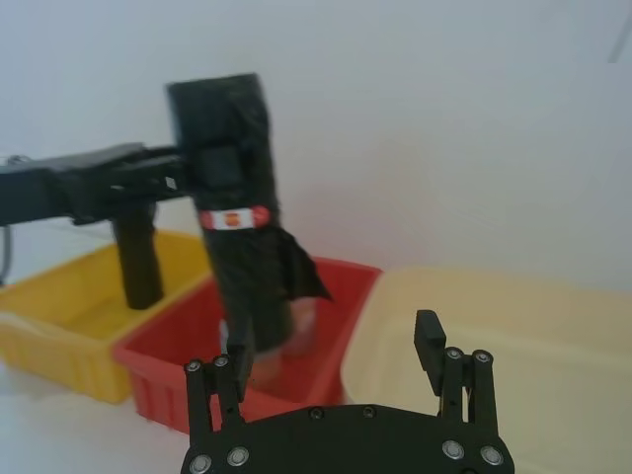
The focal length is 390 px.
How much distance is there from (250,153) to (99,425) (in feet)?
0.909

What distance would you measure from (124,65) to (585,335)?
0.696 metres

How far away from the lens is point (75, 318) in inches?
18.47

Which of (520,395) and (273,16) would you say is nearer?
(520,395)

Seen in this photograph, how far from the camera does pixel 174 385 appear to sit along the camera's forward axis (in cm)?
28.4

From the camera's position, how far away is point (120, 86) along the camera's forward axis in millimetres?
587

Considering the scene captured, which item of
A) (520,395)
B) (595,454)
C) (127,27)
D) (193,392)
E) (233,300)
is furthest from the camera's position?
(127,27)

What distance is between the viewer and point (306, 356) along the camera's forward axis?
41.4 centimetres

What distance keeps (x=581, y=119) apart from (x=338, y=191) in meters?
0.284

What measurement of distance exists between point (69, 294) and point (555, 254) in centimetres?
58.3

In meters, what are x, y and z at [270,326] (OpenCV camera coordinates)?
(-0.031, 0.060, 0.260)

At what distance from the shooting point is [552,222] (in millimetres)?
451

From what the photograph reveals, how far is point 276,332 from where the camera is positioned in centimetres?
26.3

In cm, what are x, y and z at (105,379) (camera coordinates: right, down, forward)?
(-18.5, 12.6, 33.8)

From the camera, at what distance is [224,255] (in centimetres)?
24.1

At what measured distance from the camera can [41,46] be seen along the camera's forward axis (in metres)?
0.612

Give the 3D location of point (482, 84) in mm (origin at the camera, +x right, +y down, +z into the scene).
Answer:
(183, -168, 427)

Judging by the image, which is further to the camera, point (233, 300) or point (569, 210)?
point (569, 210)

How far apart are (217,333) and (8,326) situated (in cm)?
19.4

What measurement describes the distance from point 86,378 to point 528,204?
0.495 metres

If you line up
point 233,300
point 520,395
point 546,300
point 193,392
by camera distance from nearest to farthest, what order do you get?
point 193,392 < point 233,300 < point 520,395 < point 546,300

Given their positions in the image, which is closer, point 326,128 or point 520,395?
point 520,395

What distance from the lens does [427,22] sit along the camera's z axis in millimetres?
424
